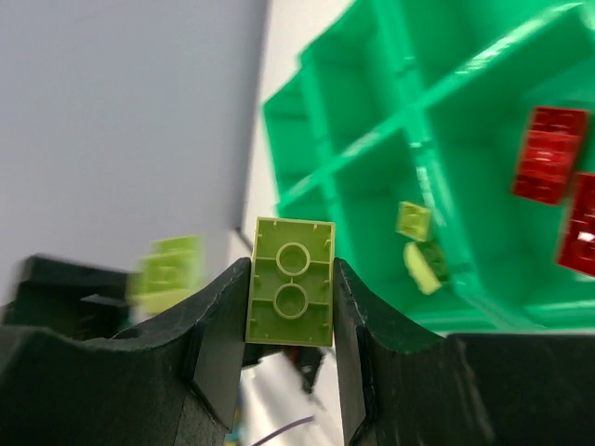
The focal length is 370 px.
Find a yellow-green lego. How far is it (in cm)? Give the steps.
Pixel: (291, 293)
Endpoints: (288, 345), (297, 221)
Span in pixels = √((297 - 288)² + (345 - 221)²) = 124 px
Physical span ≈ 4.7 cm
Distance = focal length × physical span / span in pixels = 370 × 4.7 / 124 = 14.0 cm
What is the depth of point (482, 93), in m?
0.245
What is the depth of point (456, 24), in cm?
30.3
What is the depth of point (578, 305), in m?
0.220
